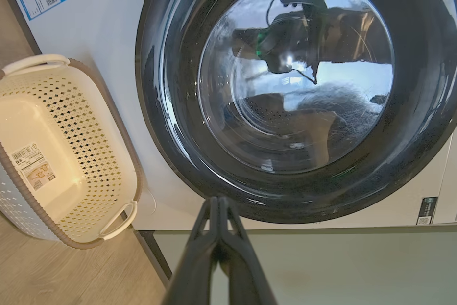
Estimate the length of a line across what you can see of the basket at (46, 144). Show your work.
Real size ~ 28.6 cm
Edge pixels: (4, 67), (100, 243)
Apparent size = sqrt((100 - 4)**2 + (243 - 67)**2) = 200 px
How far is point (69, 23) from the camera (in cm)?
41.9
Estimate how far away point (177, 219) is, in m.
0.59
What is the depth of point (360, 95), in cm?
36.6
